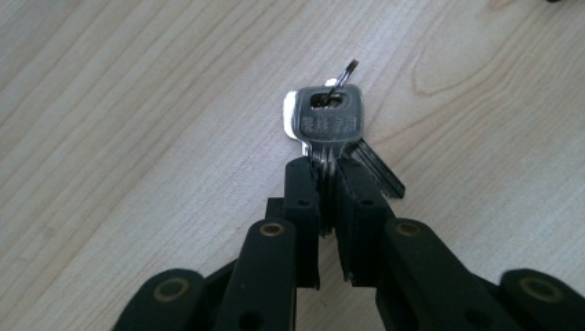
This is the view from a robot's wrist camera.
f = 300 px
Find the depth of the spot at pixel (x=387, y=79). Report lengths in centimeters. 11.3 centimeters
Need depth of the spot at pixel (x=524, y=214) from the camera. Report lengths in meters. 0.105 meters
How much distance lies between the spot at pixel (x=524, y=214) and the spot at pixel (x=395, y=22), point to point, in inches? 3.3 inches
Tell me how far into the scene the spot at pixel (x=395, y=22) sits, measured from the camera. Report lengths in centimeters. 11.4 centimeters
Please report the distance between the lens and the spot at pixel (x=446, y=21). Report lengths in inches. 4.4 inches
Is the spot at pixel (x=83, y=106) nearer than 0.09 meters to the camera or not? no
